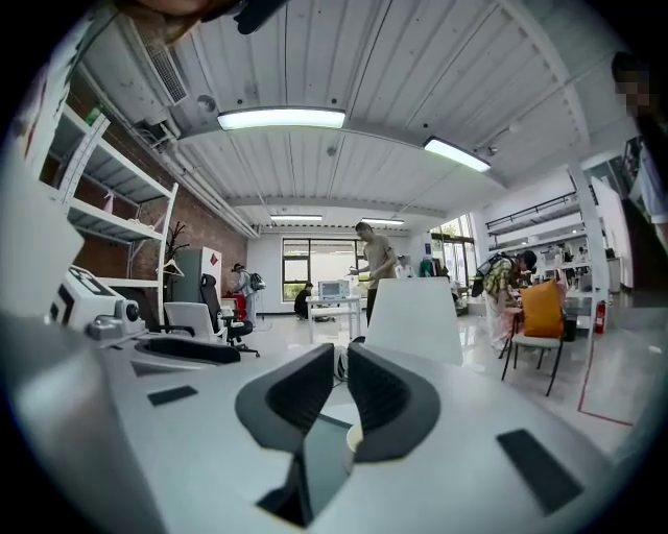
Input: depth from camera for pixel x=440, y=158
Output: Around 200.1cm
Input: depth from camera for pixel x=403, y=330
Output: Around 25.0cm
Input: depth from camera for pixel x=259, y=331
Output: Around 308.5cm
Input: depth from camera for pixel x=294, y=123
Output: Around 119.9cm
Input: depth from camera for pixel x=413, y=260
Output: Around 503.3cm
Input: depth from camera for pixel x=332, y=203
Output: Around 344.4cm
